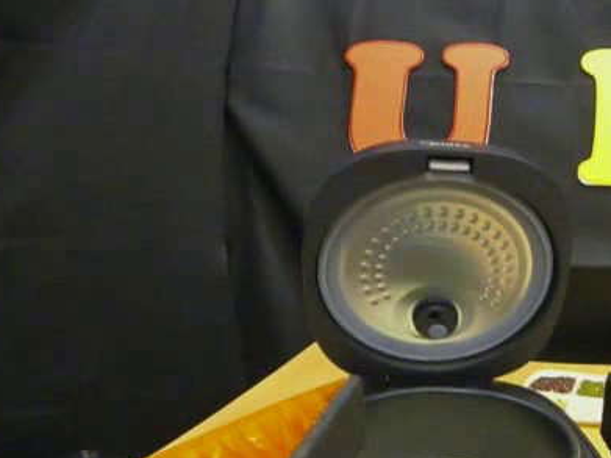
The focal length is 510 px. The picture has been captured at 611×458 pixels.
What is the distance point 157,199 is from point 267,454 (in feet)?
2.929

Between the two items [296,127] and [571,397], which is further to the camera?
[296,127]

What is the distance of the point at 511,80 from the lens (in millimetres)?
853

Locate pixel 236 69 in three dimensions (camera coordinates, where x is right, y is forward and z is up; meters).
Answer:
(-0.165, 1.016, 0.368)

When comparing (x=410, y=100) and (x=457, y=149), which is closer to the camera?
(x=457, y=149)

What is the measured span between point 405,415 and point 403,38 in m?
0.807

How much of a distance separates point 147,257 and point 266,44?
541mm

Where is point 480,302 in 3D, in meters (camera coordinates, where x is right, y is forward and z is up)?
(0.148, 0.411, -0.075)

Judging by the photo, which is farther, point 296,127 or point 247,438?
point 296,127

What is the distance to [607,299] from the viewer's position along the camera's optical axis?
2.663 ft

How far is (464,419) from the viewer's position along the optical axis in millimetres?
427

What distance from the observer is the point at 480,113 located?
0.881 metres

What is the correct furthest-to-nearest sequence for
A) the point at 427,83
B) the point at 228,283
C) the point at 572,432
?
the point at 228,283, the point at 427,83, the point at 572,432

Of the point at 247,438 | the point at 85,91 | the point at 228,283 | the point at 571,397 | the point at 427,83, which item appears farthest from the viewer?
the point at 228,283

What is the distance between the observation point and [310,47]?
0.983 metres

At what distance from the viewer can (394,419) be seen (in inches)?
17.14

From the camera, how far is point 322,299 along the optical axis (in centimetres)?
42.5

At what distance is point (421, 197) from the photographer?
14.47 inches

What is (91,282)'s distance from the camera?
87.1cm

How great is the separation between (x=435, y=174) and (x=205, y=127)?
744mm

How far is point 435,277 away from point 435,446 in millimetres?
204

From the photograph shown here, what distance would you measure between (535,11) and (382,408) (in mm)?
863

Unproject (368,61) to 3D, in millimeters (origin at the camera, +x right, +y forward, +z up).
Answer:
(112, 952, 379)
